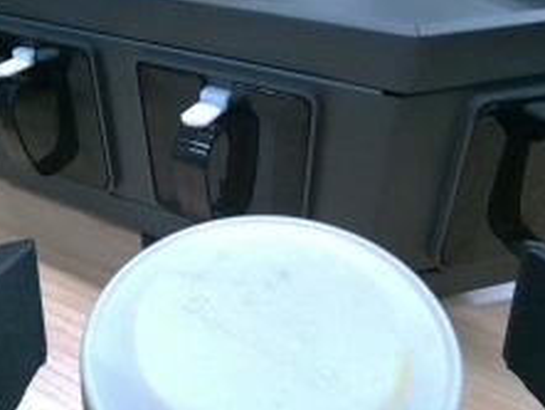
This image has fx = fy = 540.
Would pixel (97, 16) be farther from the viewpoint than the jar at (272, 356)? Yes.
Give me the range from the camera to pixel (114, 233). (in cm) 26.0 cm.
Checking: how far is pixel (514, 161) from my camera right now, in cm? 18.1 cm.
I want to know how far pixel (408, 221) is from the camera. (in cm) 18.6 cm.
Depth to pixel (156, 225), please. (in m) 0.243 m.
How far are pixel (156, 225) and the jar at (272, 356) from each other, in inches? 7.3 in.
